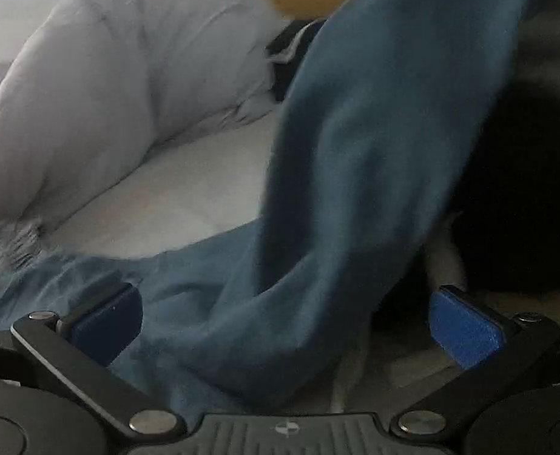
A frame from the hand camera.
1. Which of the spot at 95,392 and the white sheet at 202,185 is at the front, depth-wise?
spot at 95,392
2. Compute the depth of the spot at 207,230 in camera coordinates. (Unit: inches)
17.8
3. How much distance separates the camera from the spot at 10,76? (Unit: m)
0.615
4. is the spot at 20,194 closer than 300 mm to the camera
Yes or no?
No.
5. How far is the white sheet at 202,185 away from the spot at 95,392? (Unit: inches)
20.5
